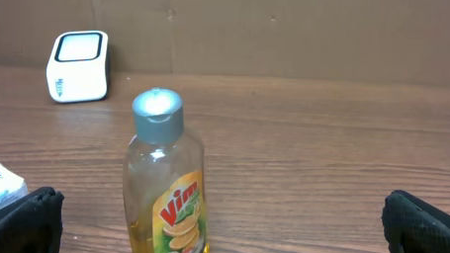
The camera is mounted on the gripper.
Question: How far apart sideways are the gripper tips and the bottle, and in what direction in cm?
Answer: left: 4.3

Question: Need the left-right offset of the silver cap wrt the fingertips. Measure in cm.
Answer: left: 4.5

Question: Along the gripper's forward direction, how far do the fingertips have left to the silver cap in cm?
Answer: 10.1

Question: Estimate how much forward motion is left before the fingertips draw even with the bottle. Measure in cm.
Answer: 8.9

